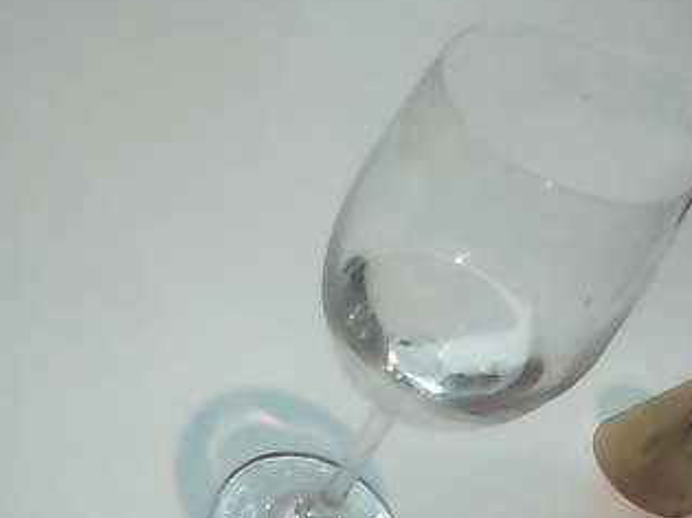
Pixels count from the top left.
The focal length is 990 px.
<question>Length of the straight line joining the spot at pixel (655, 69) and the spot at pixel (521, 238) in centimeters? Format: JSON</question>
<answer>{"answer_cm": 54.0}</answer>
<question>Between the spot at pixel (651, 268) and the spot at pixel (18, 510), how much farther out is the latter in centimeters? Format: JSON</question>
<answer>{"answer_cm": 8.7}</answer>
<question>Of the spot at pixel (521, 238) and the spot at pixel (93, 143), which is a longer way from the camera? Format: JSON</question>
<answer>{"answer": "spot at pixel (93, 143)"}</answer>
